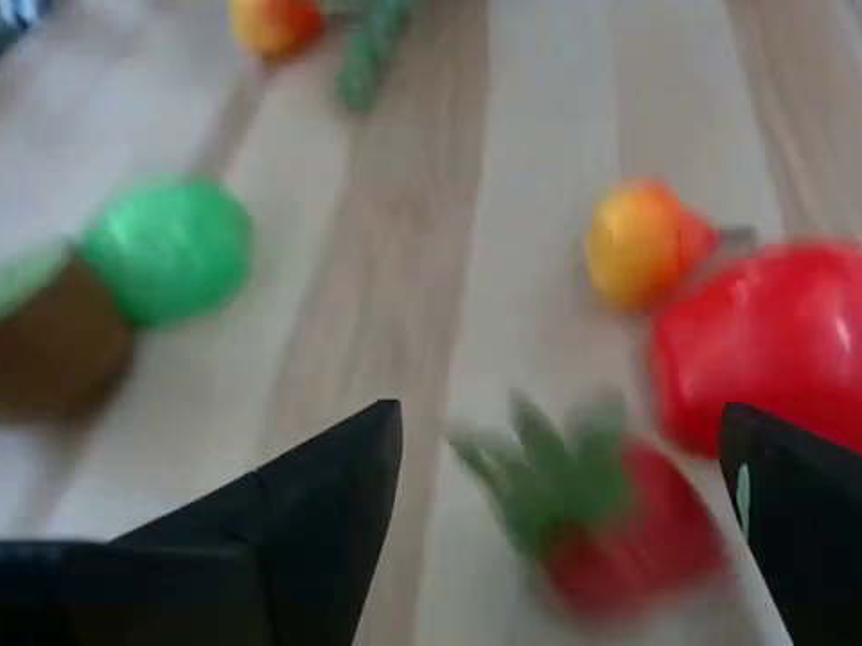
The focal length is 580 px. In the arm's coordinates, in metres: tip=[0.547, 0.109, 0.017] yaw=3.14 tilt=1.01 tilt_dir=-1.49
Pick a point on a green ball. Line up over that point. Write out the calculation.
Green ball: at (167, 246)
Where the gripper would land: (566, 455)
Error right in the image ≈ -0.104 m
Error up in the image ≈ 0.061 m
Image right, in the arm's axes = (cos(yaw), sin(yaw)) = (cos(3.14), sin(3.14)) = (-1.000, 0.002)
Image up, in the arm's axes = (-sin(yaw), cos(yaw)) = (-0.002, -1.000)
Move = error right × image right + error up × image up = -0.104 × (-1.000, 0.002) + 0.061 × (-0.002, -1.000) = (0.104, -0.061) m
Target = tip + move = (0.547, 0.109) + (0.104, -0.061) = (0.651, 0.048) m
Distance to move = √(0.104² + (-0.061)²) = 0.121 m
Lined up already (within 0.02 m)? 0.121 ≥ 0.02, so no
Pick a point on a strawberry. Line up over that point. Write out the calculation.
Strawberry: at (624, 528)
Where the gripper would land: (566, 455)
Error right in the image ≈ 0.010 m
Error up in the image ≈ -0.016 m
Image right, in the arm's axes = (cos(yaw), sin(yaw)) = (cos(3.14), sin(3.14)) = (-1.000, 0.002)
Image up, in the arm's axes = (-sin(yaw), cos(yaw)) = (-0.002, -1.000)
Move = error right × image right + error up × image up = 0.010 × (-1.000, 0.002) + (-0.016) × (-0.002, -1.000) = (-0.010, 0.016) m
Target = tip + move = (0.547, 0.109) + (-0.010, 0.016) = (0.537, 0.125) m
Distance to move = √((-0.010)² + 0.016²) = 0.019 m
Lined up already (within 0.02 m)? 0.019 < 0.02, so yes
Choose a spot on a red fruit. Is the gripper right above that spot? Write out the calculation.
Red fruit: at (794, 350)
Where the gripper would land: (566, 455)
Error right in the image ≈ 0.046 m
Error up in the image ≈ 0.014 m
Image right, in the arm's axes = (cos(yaw), sin(yaw)) = (cos(3.14), sin(3.14)) = (-1.000, 0.002)
Image up, in the arm's axes = (-sin(yaw), cos(yaw)) = (-0.002, -1.000)
Move = error right × image right + error up × image up = 0.046 × (-1.000, 0.002) + 0.014 × (-0.002, -1.000) = (-0.046, -0.014) m
Target = tip + move = (0.547, 0.109) + (-0.046, -0.014) = (0.501, 0.095) m
Distance to move = √((-0.046)² + (-0.014)²) = 0.048 m
Lined up (within 0.02 m)? 0.048 ≥ 0.02, so no
